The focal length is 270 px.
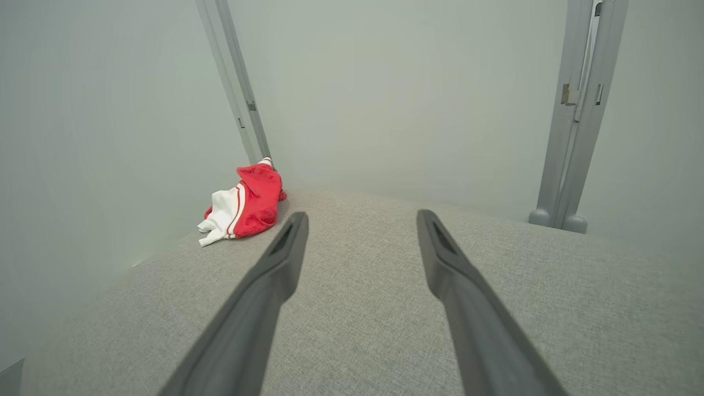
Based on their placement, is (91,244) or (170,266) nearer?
(170,266)

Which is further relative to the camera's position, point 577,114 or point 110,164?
point 110,164

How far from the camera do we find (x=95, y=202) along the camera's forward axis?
699 millimetres

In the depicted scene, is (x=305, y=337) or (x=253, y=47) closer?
(x=305, y=337)

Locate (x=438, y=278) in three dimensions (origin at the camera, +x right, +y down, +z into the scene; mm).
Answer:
(27, 25, 84)

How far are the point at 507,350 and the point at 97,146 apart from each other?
0.952 m

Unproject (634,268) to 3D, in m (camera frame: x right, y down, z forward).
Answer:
(0.283, 0.071, 0.256)

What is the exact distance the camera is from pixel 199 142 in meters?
0.885

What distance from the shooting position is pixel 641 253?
27.4 cm

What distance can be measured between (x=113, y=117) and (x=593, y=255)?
1025mm

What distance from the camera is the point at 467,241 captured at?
1.087 ft

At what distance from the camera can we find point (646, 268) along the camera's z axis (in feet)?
0.835

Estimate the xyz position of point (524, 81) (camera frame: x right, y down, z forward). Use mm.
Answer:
(335, -223, 512)

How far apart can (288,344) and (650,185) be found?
25.54 inches

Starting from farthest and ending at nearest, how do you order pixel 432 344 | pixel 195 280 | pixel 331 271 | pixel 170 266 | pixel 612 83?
pixel 612 83, pixel 170 266, pixel 195 280, pixel 331 271, pixel 432 344

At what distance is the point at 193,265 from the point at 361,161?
579 millimetres

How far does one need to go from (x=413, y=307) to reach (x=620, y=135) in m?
0.511

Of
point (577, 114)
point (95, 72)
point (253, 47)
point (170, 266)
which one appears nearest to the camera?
point (170, 266)

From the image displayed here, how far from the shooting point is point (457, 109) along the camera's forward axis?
2.012 feet

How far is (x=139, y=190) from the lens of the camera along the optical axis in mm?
774

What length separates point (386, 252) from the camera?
329mm

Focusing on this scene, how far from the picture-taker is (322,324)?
25.2cm

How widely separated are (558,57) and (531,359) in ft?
1.968
